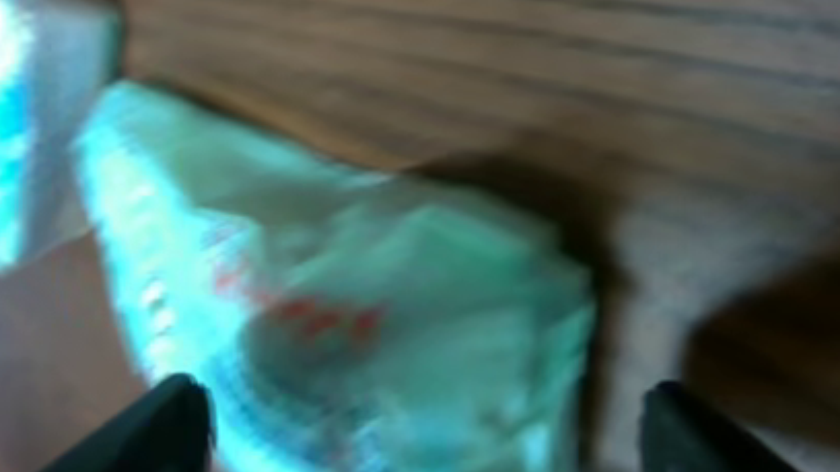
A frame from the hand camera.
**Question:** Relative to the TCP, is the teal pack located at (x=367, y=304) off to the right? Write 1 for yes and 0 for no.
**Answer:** 0

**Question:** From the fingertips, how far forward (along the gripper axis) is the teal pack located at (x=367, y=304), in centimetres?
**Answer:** 0.8

